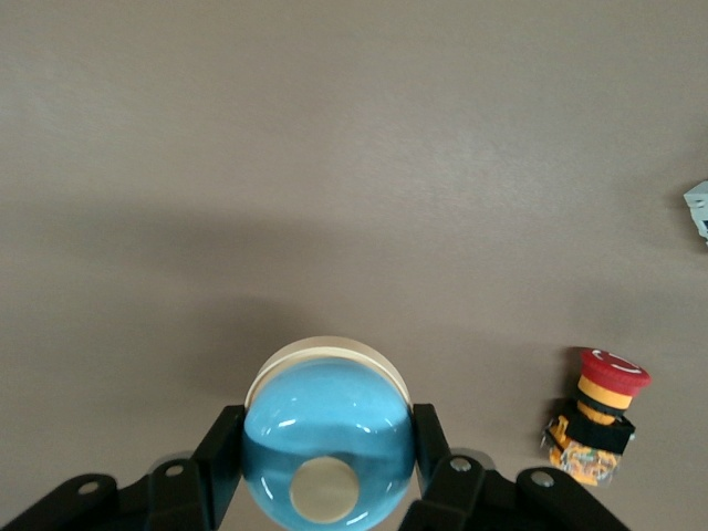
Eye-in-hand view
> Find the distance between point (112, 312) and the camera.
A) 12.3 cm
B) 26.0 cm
B
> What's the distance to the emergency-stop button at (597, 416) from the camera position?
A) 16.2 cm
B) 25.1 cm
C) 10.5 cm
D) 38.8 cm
B
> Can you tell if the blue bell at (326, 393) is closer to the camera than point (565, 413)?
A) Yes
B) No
A
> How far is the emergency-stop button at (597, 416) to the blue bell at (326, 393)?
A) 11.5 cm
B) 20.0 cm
B
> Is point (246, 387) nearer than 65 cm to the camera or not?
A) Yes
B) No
A
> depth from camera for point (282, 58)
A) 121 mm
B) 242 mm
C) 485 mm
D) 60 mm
B
